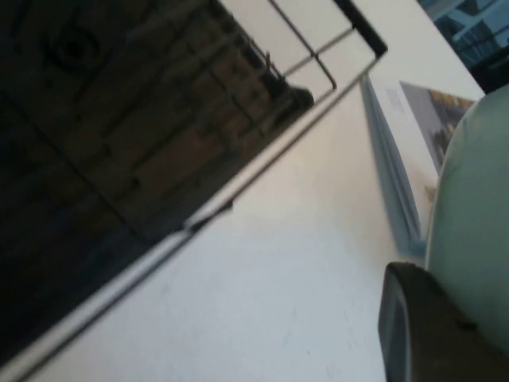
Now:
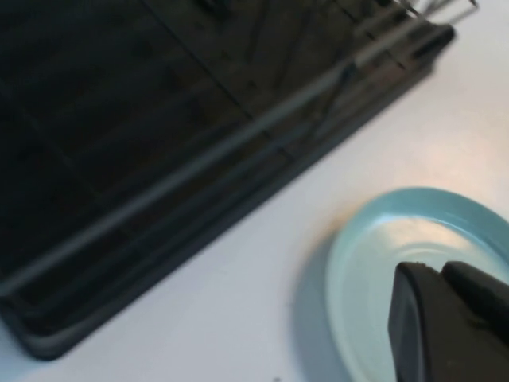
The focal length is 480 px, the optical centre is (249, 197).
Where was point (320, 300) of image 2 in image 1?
out of view
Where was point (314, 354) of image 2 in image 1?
out of view
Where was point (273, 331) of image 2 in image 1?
out of view
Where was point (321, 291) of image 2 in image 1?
out of view
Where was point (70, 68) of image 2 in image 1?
out of view
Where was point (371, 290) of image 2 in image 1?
out of view
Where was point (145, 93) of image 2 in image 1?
out of view
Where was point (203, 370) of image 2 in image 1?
out of view
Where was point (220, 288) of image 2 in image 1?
out of view
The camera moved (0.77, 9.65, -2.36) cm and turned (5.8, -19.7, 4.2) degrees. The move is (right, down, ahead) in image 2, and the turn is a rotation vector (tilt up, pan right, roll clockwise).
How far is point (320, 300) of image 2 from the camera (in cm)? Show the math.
In image 1: out of view, so can't triangulate
Depth ~ 30.7 cm
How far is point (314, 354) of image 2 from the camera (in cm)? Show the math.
In image 1: out of view, so can't triangulate
Depth ~ 29.1 cm
